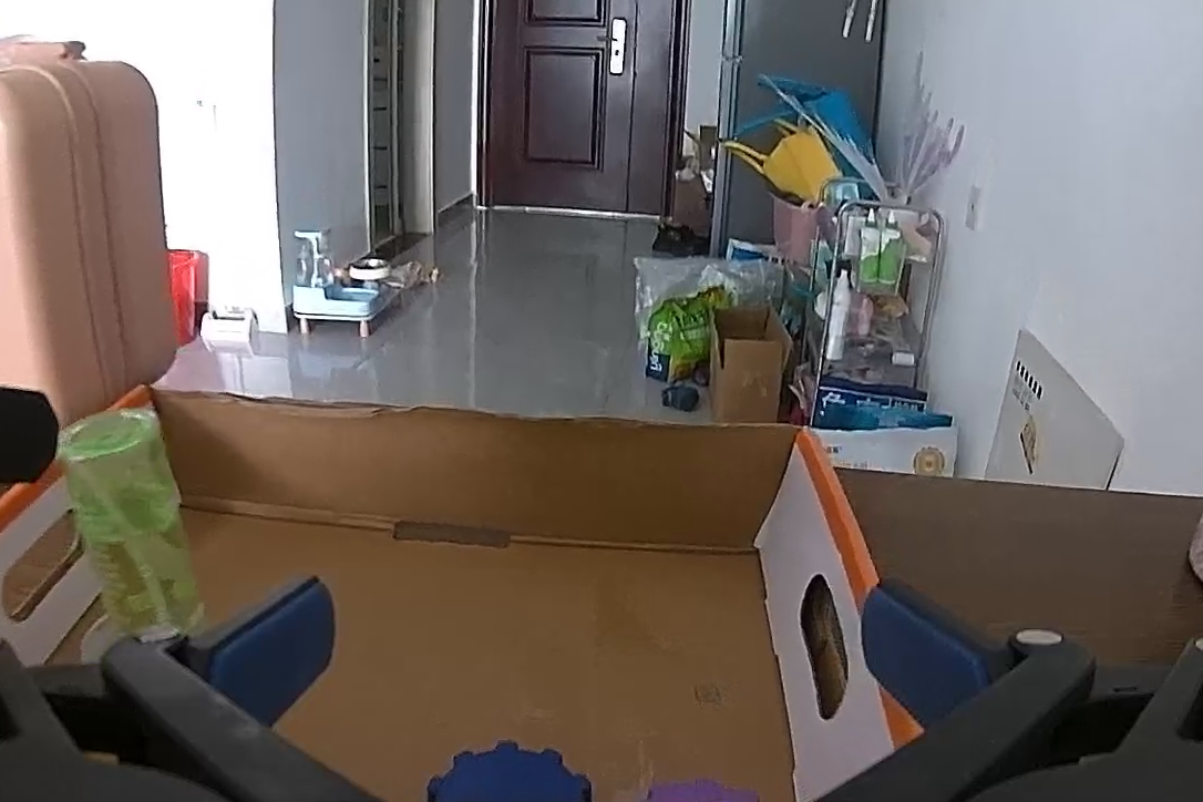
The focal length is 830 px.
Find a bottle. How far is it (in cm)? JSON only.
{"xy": [114, 459], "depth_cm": 19.9}
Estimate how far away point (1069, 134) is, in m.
1.121
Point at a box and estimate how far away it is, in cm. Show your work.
Pixel: (749, 343)
Opposite edges: (710, 364), (787, 364)
Size in pixels = 787 - 710 = 77 px
True size: about 20.2 cm
Depth = focal length * true size / size in pixels = 830 * 20.2 / 77 = 217.7 cm
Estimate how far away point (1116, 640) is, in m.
0.329
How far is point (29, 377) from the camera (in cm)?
38.5
